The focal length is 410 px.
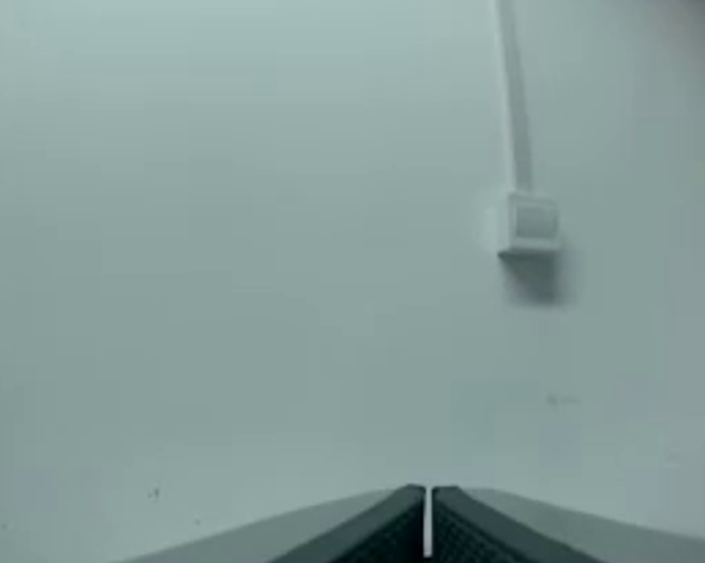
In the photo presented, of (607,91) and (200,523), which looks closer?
(200,523)

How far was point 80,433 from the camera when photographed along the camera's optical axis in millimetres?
486

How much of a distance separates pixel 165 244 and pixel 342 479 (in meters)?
0.39

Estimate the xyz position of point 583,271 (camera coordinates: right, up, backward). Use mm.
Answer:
(369, 17, -599)

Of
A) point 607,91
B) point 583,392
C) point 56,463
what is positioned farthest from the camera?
point 607,91

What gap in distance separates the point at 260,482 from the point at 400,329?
10.77 inches

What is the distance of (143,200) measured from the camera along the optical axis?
1.750 feet

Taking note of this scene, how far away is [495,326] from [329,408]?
26.2 cm

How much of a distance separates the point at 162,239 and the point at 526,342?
529 millimetres

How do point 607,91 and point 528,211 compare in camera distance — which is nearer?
point 528,211

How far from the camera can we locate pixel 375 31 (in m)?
0.60

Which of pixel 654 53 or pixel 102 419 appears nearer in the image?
pixel 102 419

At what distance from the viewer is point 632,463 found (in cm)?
56.7

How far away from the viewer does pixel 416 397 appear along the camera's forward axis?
544 millimetres

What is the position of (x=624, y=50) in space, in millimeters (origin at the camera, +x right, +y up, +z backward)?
(548, 489, -680)

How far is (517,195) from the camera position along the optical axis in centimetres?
55.0

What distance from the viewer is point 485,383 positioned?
55.6cm

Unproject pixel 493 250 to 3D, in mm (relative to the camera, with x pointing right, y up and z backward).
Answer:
(206, 47, -584)

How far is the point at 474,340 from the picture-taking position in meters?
0.56

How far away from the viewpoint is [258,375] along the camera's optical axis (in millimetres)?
525

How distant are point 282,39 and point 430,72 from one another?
234 mm

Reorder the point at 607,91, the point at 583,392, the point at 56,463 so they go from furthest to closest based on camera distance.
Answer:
the point at 607,91
the point at 583,392
the point at 56,463

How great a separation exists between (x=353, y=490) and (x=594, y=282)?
0.49m
